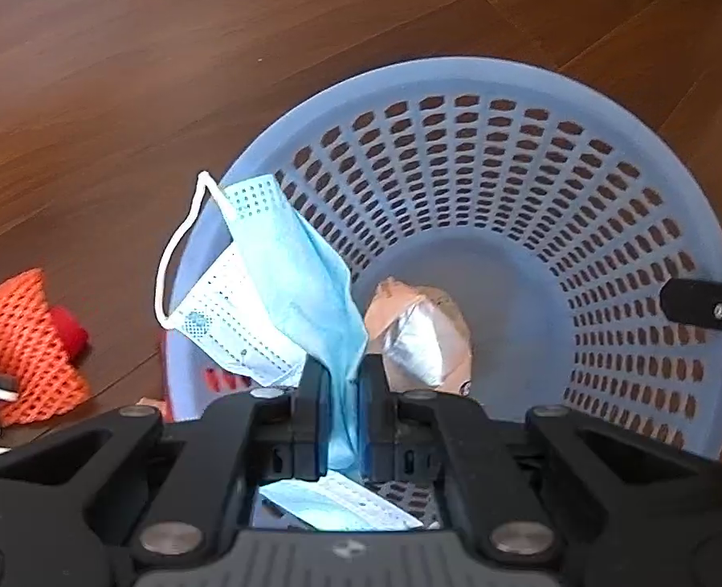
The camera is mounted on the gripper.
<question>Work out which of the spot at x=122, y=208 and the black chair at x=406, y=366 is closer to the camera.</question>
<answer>Not in this picture</answer>
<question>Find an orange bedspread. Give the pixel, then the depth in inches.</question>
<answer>Not found</answer>
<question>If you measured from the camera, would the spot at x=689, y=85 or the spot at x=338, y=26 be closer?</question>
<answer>The spot at x=338, y=26</answer>
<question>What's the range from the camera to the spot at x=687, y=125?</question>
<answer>27.4in</answer>
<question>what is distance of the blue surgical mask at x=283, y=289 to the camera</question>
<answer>5.5in</answer>
